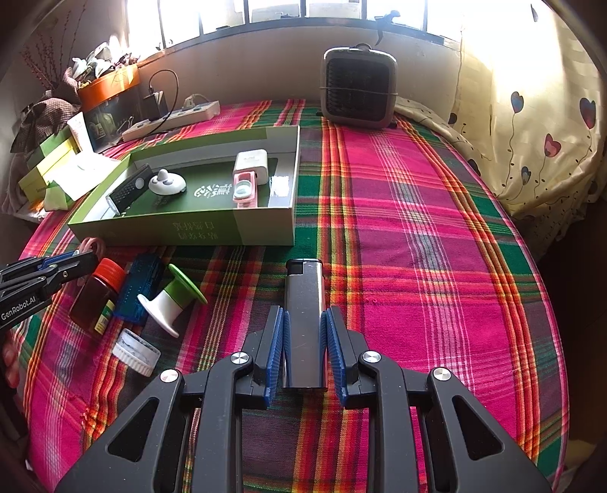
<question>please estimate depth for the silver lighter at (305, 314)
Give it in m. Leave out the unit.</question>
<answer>0.122</answer>
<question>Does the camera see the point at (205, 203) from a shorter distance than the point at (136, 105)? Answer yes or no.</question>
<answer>Yes.</answer>
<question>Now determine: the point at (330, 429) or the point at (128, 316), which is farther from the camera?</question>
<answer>point at (128, 316)</answer>
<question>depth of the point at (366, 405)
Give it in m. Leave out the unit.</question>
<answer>0.066</answer>
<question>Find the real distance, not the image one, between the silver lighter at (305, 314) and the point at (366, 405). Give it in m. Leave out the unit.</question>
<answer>0.062</answer>
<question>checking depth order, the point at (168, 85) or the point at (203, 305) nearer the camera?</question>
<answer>point at (203, 305)</answer>
